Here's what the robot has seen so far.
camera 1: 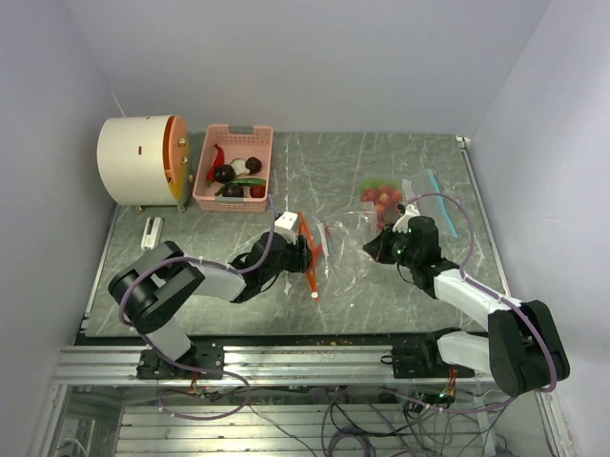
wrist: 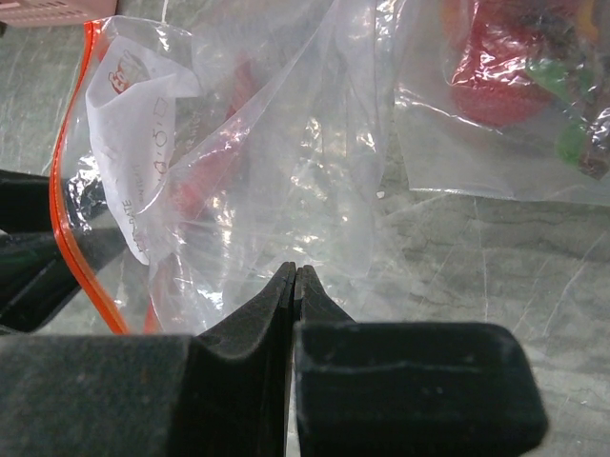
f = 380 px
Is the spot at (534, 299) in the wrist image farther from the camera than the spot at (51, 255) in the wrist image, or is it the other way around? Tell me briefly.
I'd go with the spot at (51, 255) in the wrist image.
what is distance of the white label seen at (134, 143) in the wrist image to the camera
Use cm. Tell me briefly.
21.1 cm or so.
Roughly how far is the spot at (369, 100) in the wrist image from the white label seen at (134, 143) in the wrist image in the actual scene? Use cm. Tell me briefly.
My estimate is 13.4 cm.
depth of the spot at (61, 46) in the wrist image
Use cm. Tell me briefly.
Maybe 38.2 cm.
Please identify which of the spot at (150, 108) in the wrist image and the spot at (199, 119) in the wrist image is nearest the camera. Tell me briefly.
I'd say the spot at (150, 108) in the wrist image.
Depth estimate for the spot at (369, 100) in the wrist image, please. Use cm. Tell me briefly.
Around 20.4 cm.
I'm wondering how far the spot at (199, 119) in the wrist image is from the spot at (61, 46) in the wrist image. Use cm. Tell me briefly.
roughly 25.4 cm
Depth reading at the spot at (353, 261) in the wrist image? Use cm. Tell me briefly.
20.6 cm, roughly.
